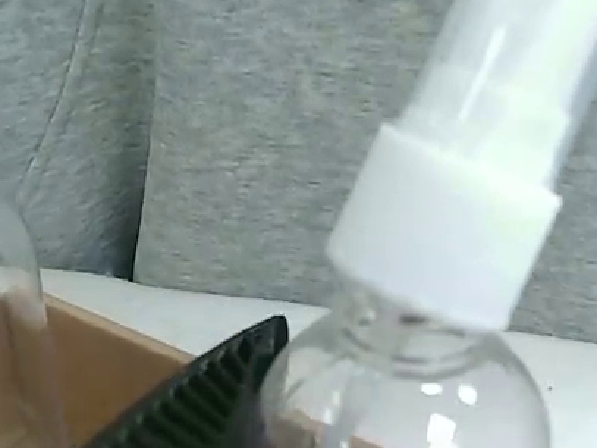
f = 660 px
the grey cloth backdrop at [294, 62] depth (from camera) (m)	0.218
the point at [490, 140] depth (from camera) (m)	0.085
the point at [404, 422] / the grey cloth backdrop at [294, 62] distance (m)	0.151
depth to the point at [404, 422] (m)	0.091
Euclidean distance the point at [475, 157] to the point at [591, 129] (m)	0.138
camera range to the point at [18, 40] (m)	0.247
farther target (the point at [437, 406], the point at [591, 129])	point at [591, 129]
